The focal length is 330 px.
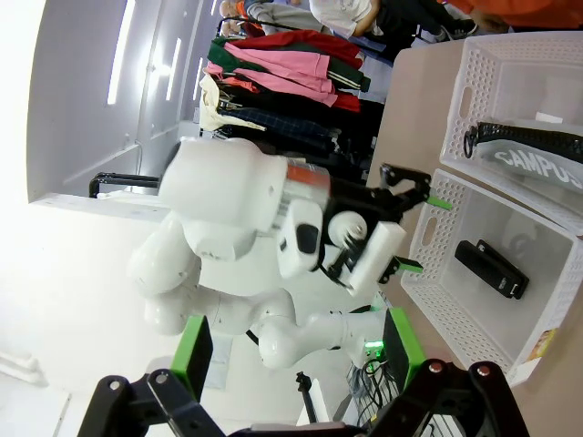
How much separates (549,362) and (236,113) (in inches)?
67.82

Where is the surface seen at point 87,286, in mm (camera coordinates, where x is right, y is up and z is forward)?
(-1312, -396, 1815)

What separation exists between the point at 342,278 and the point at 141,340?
2.08m

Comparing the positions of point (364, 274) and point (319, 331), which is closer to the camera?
point (364, 274)

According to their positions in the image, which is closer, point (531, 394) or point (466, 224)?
point (531, 394)

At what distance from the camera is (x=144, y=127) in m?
3.68

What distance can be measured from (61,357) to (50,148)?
1.59m

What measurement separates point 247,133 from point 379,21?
1.04 m

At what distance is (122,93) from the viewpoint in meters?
2.90

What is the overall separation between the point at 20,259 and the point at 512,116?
2.61 metres

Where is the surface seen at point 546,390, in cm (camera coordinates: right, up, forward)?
(31.3, -20.4, 28.2)

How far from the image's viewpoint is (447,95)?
0.58 meters

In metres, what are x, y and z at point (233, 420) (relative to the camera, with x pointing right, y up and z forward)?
(-0.474, -1.576, 2.313)

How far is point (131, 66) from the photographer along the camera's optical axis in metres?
2.93

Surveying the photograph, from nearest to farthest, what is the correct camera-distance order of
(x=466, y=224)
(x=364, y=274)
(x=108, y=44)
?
(x=364, y=274), (x=466, y=224), (x=108, y=44)

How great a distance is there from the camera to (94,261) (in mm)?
1775

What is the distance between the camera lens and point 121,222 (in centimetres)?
173.2

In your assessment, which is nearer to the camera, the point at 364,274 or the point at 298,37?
the point at 364,274

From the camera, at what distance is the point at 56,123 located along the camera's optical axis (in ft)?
6.29

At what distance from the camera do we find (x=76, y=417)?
203.0 centimetres

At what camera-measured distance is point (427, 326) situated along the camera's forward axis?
56.9cm

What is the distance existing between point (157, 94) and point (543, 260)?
4.40 metres

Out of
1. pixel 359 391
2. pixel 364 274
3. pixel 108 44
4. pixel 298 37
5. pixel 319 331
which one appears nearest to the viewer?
pixel 364 274
